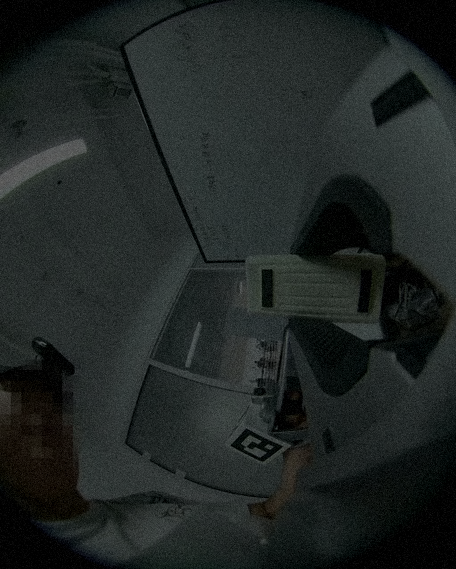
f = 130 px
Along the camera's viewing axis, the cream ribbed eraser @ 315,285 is 90mm out.
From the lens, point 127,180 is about 1830mm away.
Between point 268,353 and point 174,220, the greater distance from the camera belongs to point 174,220.
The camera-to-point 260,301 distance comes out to 107mm.
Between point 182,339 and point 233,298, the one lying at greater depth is point 233,298.
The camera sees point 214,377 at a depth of 995mm.
